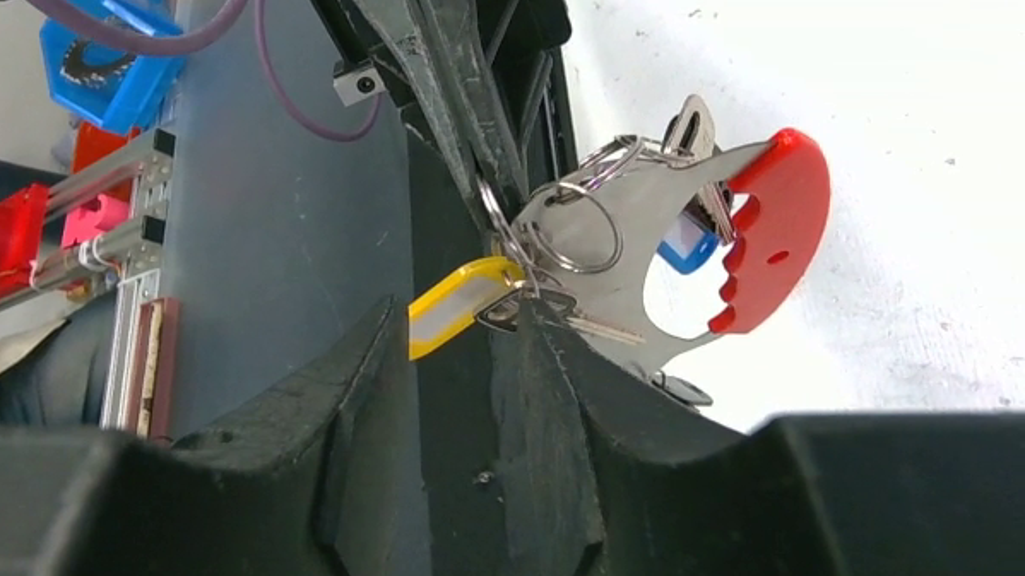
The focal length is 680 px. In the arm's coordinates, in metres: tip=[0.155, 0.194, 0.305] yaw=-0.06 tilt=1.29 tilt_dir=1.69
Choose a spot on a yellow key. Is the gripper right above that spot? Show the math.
Yellow key: pixel (445, 310)
Spot straight below the gripper: (491, 323)
Offset right in the image ≈ -0.010 m
Offset up in the image ≈ 0.003 m
Image right, in the arm's axes = (cos(yaw), sin(yaw)) = (cos(-0.06), sin(-0.06)) = (0.998, -0.060)
Image up, in the arm's axes = (-sin(yaw), cos(yaw)) = (0.060, 0.998)
Move = offset right × image right + offset up × image up = -0.010 × (0.998, -0.060) + 0.003 × (0.060, 0.998) = (-0.010, 0.004) m
New position = tip + move = (0.155, 0.194) + (-0.010, 0.004) = (0.145, 0.198) m
Distance to move = √((-0.010)² + 0.004²) = 0.011 m
Lined up (within 0.02 m)? 0.011 < 0.02, so yes
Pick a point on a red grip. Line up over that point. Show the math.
Red grip: pixel (779, 224)
Spot straight below the gripper: (491, 323)
Offset right in the image ≈ 0.062 m
Offset up in the image ≈ 0.026 m
Image right, in the arm's axes = (cos(yaw), sin(yaw)) = (cos(-0.06), sin(-0.06)) = (0.998, -0.060)
Image up, in the arm's axes = (-sin(yaw), cos(yaw)) = (0.060, 0.998)
Move = offset right × image right + offset up × image up = 0.062 × (0.998, -0.060) + 0.026 × (0.060, 0.998) = (0.063, 0.022) m
New position = tip + move = (0.155, 0.194) + (0.063, 0.022) = (0.218, 0.216) m
Distance to move = √(0.063² + 0.022²) = 0.067 m
Lined up before the move (within 0.02 m)? 0.067 ≥ 0.02, so no
